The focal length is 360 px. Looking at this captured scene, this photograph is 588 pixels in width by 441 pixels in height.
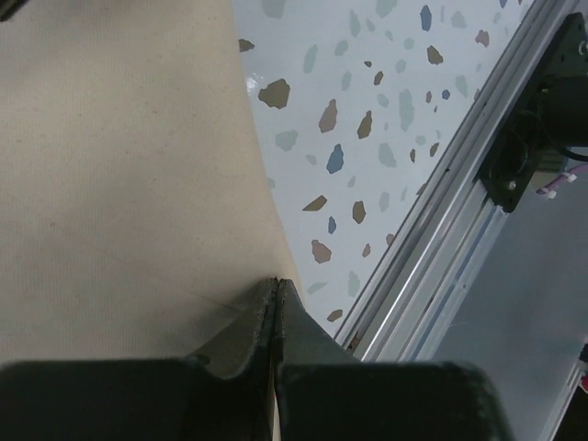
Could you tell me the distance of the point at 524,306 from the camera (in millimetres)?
431

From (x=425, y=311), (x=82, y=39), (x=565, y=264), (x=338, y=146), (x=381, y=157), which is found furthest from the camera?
(x=565, y=264)

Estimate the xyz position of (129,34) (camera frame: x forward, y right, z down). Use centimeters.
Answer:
(14.0, -6.7, -7.4)

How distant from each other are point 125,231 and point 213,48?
0.290ft

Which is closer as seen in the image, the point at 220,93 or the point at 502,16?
the point at 220,93

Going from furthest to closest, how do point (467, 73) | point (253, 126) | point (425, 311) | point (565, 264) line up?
point (565, 264) > point (425, 311) > point (467, 73) > point (253, 126)

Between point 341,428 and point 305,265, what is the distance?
7.86 inches

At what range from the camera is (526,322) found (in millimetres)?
444

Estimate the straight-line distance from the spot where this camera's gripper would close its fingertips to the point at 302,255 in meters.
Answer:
0.08

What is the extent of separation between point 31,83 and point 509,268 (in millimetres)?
429

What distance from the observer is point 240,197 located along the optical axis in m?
0.17

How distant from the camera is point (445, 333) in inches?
13.27

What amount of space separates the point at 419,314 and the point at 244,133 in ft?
0.74

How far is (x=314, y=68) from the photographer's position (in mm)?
203

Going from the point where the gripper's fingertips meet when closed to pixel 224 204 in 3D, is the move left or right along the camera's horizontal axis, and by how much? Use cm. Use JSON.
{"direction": "left", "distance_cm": 2.6}

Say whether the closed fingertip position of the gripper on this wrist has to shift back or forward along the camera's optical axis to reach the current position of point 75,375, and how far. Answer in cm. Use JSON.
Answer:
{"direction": "back", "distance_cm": 11.6}

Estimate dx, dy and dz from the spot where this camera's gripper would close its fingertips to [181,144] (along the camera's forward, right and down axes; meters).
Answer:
(0.004, -0.042, -0.058)

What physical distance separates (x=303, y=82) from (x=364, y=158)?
67 mm

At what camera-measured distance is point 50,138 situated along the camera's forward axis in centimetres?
13.3

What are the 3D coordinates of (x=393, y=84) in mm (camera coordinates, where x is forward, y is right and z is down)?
(240, 63, -94)

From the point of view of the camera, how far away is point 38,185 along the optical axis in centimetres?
13.3

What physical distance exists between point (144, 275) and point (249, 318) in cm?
7.3

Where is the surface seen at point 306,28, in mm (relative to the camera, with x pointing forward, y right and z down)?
(195, 4, -107)

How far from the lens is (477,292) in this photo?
35.7 centimetres

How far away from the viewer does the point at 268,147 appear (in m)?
0.20

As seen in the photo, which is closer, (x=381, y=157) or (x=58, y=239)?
(x=58, y=239)

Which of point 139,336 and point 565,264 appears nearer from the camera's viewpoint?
point 139,336
